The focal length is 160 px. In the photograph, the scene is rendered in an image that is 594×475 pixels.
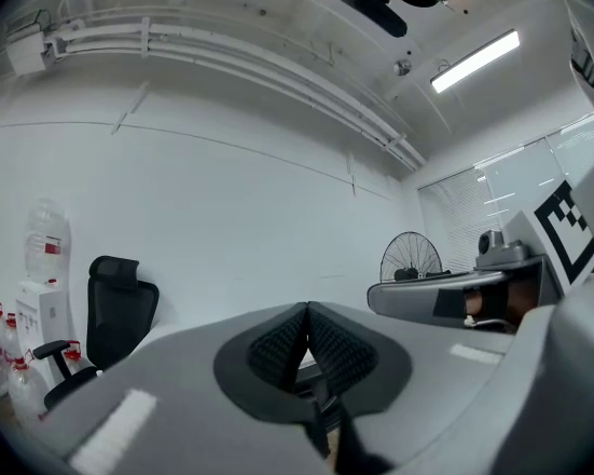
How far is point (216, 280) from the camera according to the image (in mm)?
1052

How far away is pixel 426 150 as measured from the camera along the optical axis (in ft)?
7.187

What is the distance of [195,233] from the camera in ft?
3.404

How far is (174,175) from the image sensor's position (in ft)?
3.307

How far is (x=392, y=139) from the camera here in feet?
5.784

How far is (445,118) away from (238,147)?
3.497m

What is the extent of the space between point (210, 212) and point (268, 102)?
1517mm

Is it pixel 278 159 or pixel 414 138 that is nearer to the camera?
pixel 278 159

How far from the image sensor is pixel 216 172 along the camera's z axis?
3.824ft

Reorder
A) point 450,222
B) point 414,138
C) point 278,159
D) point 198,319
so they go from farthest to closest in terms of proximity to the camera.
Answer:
point 414,138
point 450,222
point 278,159
point 198,319

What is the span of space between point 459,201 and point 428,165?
2.779 ft

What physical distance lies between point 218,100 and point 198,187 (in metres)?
1.029

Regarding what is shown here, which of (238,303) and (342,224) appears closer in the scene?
(238,303)

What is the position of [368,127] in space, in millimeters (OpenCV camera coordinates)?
(864, -1340, 1618)

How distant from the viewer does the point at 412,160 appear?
2147 millimetres

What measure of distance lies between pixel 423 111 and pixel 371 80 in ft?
4.106

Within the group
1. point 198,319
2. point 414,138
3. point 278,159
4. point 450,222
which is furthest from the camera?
point 414,138

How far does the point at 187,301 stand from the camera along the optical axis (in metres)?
0.940

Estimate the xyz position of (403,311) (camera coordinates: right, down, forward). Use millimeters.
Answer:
(66, 48, 86)

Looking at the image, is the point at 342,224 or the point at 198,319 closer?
the point at 198,319

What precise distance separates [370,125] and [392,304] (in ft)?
7.320

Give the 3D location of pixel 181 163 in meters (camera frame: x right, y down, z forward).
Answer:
(-0.904, -0.550, 1.044)

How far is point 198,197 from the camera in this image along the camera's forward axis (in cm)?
108.1
